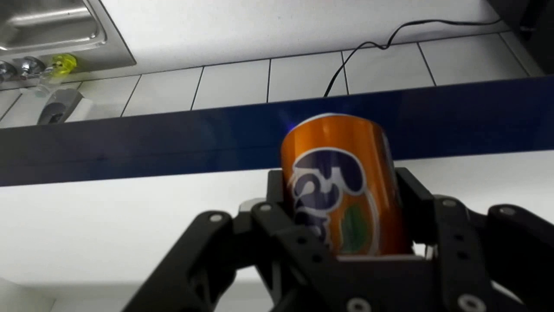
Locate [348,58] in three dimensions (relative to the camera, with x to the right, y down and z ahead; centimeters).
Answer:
(18.5, -25.3, 85.1)

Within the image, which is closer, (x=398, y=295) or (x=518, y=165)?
(x=398, y=295)

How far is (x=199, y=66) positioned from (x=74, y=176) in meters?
0.743

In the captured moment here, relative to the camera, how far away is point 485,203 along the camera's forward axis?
25.5cm

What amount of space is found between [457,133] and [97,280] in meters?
0.484

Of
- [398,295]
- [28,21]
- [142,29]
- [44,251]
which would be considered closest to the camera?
[398,295]

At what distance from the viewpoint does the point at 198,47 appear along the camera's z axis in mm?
895

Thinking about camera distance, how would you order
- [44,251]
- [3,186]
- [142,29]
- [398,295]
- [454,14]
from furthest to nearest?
[142,29], [454,14], [44,251], [3,186], [398,295]

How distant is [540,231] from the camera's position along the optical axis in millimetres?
104

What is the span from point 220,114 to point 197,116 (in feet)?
0.071

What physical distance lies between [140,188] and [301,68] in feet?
2.232

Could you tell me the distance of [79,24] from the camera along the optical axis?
0.929 metres

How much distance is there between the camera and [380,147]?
15.0 cm

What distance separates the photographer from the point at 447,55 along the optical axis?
0.806 metres

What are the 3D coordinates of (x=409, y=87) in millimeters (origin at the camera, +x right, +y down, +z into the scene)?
(311, -156, 756)

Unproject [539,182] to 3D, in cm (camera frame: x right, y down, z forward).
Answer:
(19.0, 2.2, 23.2)

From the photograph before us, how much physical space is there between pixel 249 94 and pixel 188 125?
56.6cm

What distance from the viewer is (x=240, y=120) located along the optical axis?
27.2cm

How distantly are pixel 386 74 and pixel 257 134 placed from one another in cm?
63.9

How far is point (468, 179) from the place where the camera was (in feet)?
0.766

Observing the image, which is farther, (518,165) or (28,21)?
(28,21)

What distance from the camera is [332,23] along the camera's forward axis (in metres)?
0.827

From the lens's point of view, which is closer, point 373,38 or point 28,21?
point 373,38
